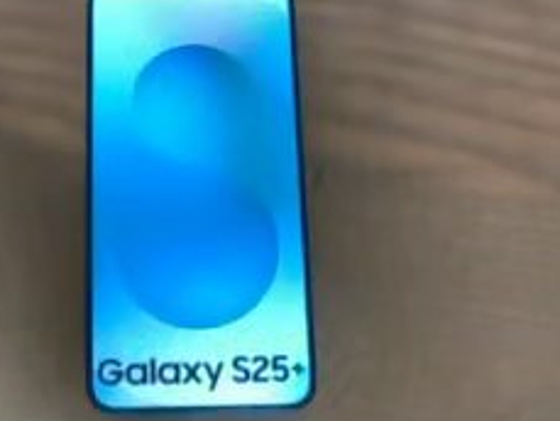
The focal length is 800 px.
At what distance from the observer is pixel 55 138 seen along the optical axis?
0.28m

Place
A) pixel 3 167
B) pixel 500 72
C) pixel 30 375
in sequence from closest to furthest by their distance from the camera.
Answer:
pixel 30 375 → pixel 3 167 → pixel 500 72

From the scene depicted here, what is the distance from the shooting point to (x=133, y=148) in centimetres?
27.4

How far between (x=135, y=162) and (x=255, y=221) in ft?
0.15

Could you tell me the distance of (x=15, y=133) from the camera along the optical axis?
278mm

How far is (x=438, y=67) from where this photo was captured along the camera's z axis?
1.020 feet

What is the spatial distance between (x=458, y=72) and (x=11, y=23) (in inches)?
6.50

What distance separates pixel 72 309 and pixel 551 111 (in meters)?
0.19

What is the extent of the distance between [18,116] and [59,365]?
92 millimetres

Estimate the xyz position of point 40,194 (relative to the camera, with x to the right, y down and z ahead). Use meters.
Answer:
(-0.085, -0.006, 0.273)

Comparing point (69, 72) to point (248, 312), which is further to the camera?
point (69, 72)

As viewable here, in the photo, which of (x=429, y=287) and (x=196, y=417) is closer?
(x=196, y=417)

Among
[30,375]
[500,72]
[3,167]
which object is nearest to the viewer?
[30,375]

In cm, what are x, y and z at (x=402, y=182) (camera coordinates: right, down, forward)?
(4.1, -0.9, 29.5)

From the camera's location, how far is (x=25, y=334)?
25.7 centimetres

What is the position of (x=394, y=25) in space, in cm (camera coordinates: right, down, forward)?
(4.0, -6.7, 31.3)

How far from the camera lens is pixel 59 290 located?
264mm

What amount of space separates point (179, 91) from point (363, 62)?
0.07m

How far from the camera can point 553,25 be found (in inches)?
12.71

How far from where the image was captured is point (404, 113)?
0.30 m

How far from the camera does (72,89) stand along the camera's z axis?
0.941 ft

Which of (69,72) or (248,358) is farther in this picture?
(69,72)
